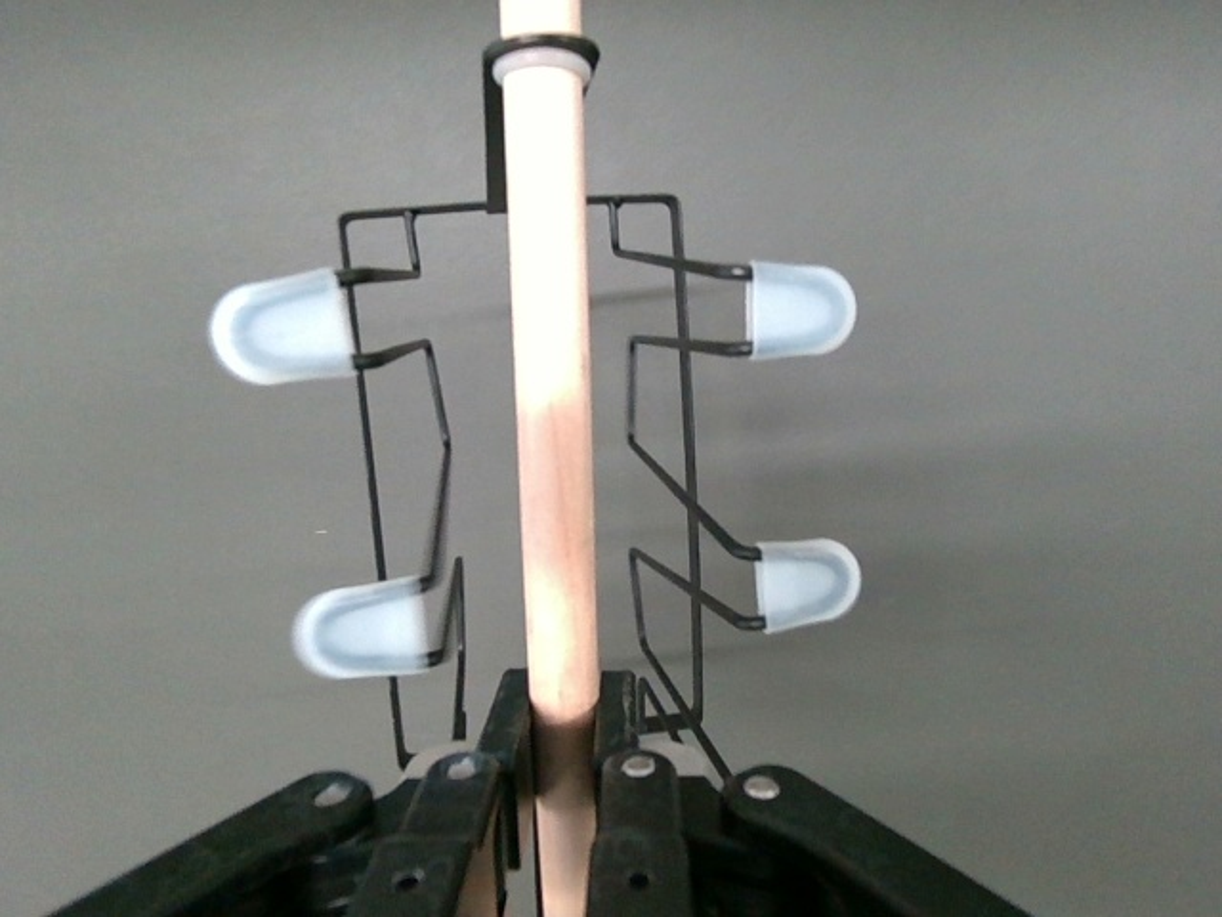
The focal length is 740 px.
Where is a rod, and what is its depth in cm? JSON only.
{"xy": [545, 119], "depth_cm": 12.7}
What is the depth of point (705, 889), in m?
0.108
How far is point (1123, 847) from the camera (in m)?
0.541
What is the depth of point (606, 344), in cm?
47.2
